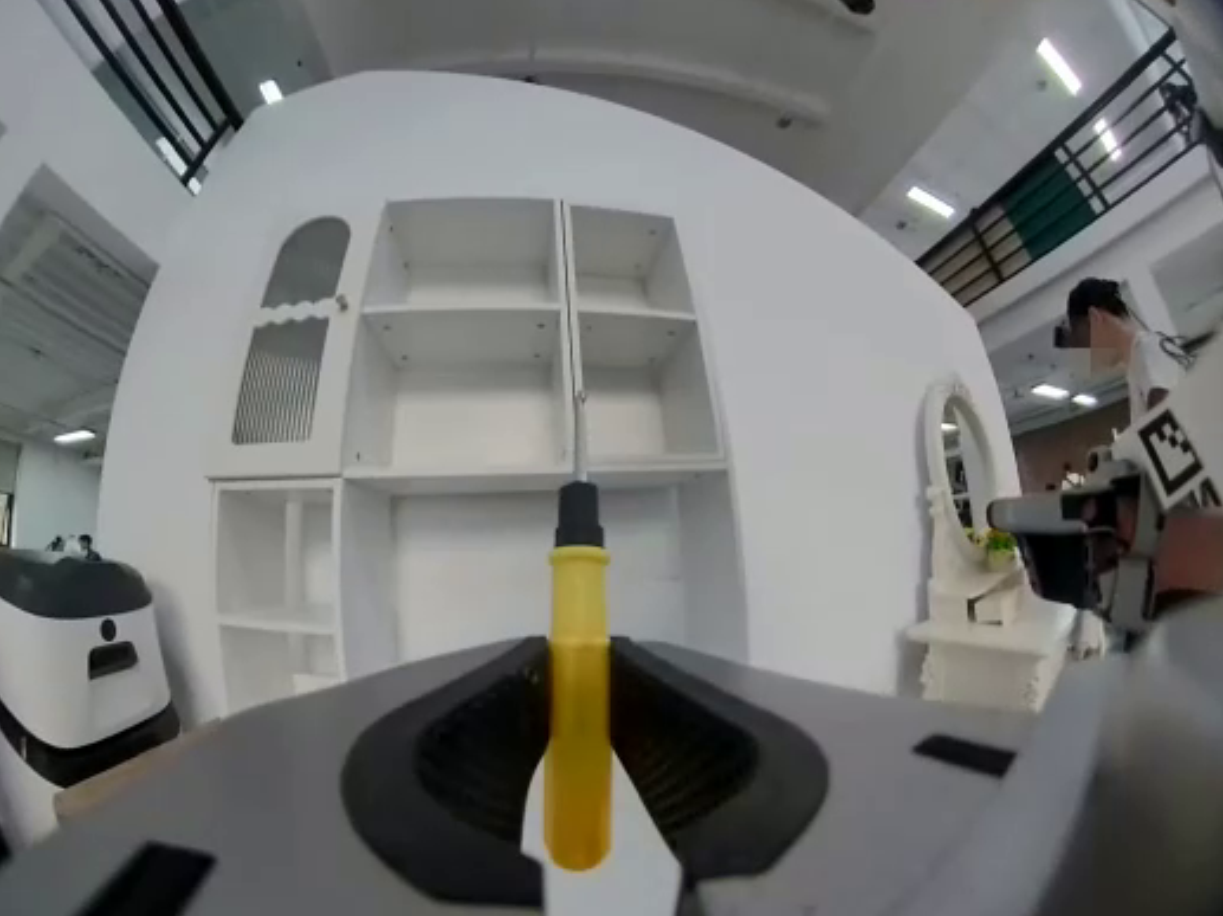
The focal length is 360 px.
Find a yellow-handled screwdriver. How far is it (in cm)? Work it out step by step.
Location: (578, 682)
Edges: (549, 662), (609, 662)
Size in pixels = 609 - 549 = 60 px
Physical size ≈ 1.7 cm
Distance from the camera = focal length × physical size / size in pixels = 360 × 1.7 / 60 = 10.2 cm
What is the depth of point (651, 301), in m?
0.92
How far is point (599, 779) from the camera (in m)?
0.08
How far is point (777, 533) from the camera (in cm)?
87.0
